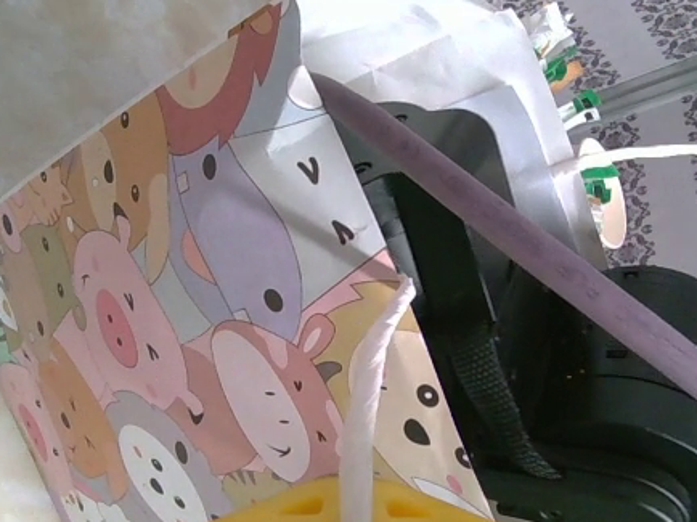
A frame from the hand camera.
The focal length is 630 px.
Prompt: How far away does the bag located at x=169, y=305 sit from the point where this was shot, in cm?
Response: The camera is 19.0cm from the bag located at x=169, y=305.

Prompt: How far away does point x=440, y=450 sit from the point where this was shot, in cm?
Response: The camera is 14.0cm from point x=440, y=450.

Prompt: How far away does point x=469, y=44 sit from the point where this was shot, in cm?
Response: The camera is 19.9cm from point x=469, y=44.

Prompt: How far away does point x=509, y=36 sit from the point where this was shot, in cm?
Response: The camera is 21.0cm from point x=509, y=36.

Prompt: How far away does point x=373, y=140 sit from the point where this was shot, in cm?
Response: The camera is 13.5cm from point x=373, y=140.

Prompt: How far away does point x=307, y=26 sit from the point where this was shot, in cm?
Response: The camera is 14.6cm from point x=307, y=26.

